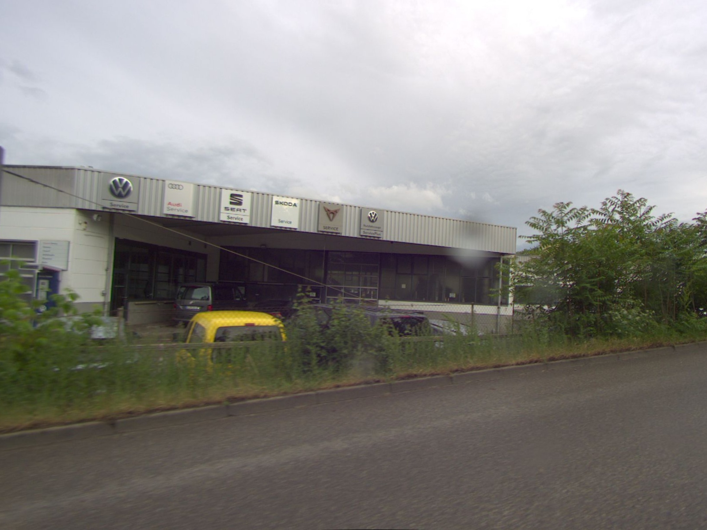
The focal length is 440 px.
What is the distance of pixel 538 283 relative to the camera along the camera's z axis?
29.8 ft

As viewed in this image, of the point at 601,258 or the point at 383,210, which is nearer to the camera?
the point at 601,258

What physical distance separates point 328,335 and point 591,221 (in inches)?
253

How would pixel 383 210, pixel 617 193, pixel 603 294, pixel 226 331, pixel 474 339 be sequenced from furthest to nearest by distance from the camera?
1. pixel 383 210
2. pixel 617 193
3. pixel 603 294
4. pixel 474 339
5. pixel 226 331

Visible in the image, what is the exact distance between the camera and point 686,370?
21.2ft

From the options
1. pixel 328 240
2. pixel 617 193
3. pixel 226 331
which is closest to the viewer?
pixel 226 331

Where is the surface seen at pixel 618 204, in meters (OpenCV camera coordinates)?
(6.49, -1.42, 10.34)

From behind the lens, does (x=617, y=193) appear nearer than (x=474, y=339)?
No

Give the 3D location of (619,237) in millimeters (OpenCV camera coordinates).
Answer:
(5923, -578, 9382)

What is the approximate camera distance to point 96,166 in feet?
52.6

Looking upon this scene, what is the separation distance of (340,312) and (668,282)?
31.7 feet

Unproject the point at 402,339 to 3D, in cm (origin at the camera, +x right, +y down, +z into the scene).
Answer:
(78, 114, 689)

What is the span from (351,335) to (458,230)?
650 inches

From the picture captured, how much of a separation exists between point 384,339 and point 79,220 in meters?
14.7

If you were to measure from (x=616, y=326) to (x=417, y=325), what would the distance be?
5.02 m

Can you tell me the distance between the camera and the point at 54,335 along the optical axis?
188 inches

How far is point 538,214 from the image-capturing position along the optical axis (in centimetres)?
932

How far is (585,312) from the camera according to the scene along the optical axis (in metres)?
9.76

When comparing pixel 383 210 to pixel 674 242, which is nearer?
pixel 674 242

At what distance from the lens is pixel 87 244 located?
1658 cm

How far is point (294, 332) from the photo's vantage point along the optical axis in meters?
6.37

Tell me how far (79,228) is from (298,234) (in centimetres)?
1105

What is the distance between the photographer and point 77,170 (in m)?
15.8
